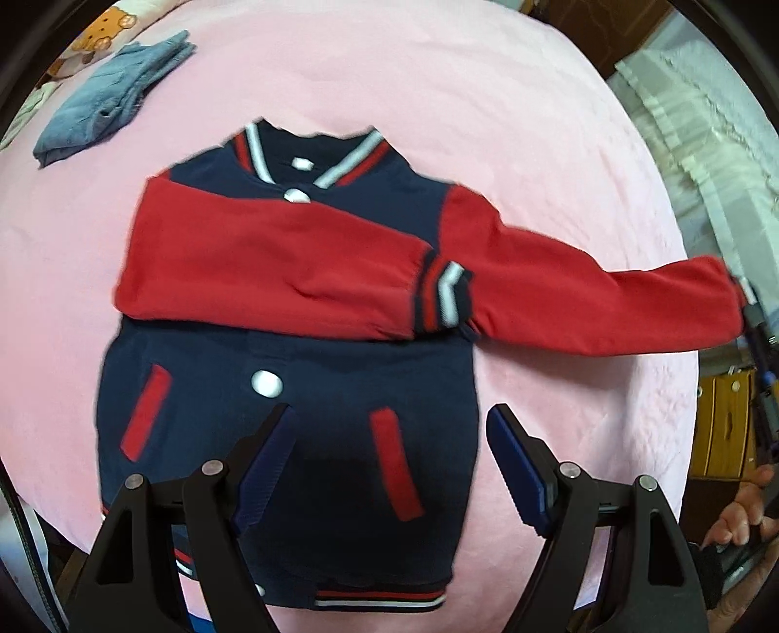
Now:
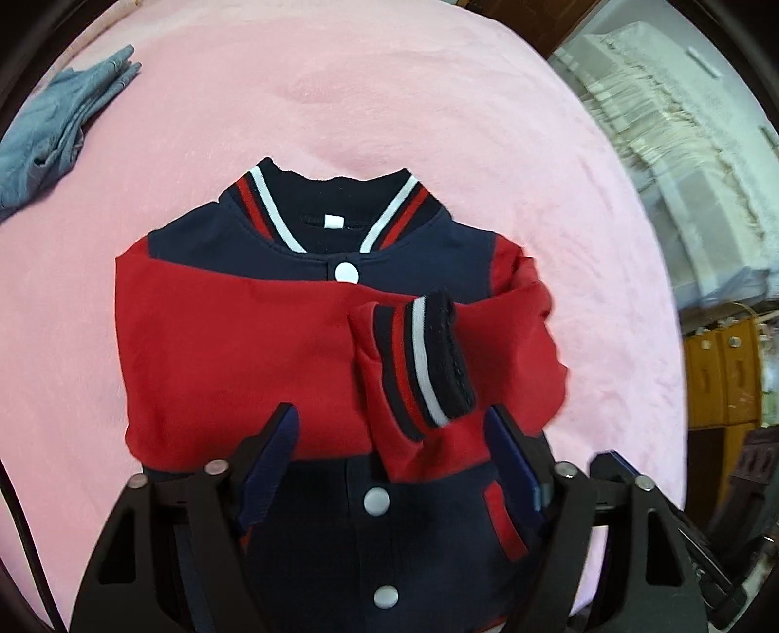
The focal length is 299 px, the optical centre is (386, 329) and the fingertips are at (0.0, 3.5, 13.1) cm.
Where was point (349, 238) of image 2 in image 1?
[310, 175]
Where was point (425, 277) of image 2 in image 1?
[373, 211]
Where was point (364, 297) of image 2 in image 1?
[304, 213]
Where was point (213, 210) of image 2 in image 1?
[218, 152]
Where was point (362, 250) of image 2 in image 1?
[318, 184]
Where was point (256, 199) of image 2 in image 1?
[247, 145]
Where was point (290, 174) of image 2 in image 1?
[281, 131]
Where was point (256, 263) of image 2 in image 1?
[233, 187]
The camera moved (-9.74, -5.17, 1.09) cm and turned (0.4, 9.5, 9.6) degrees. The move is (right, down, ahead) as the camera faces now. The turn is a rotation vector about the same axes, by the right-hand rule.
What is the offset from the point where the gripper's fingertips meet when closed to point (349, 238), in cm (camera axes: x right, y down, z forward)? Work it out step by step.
Match in image 1: (310, 175)
Lens distortion: too large to triangulate
Depth by eye ~ 20.5 cm
Right of the camera ~ -2.6 cm
Down from the camera ~ -6.5 cm
From the fingertips = (right, down, depth) - fingertips = (-2.6, -6.5, 20.5) - (0.0, 3.5, 13.1) = (-2.6, -10.0, 7.4) cm
Between the fingers? no
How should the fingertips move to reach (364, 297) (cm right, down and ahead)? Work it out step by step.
Match in image 1: (304, 213)
Lens distortion: too large to triangulate
Depth by eye ~ 18.4 cm
Right of the camera = (x - centre x) * depth / focal length = (364 - 386) * 18.4 / 299 = -1.4 cm
Down from the camera = (y - centre y) * depth / focal length = (297 - 329) * 18.4 / 299 = -2.0 cm
From the fingertips = (right, down, depth) - fingertips = (-1.4, -2.0, 18.4) - (0.0, 3.5, 13.1) = (-1.4, -5.5, 5.3) cm
Between the fingers? no
